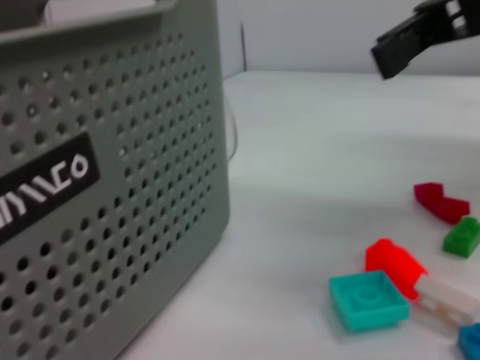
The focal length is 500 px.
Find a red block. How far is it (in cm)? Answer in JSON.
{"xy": [384, 255], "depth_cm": 28.2}
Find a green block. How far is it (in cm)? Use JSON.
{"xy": [461, 241], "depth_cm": 30.8}
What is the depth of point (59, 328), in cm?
20.0
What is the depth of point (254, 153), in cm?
49.6
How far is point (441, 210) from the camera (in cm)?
34.9
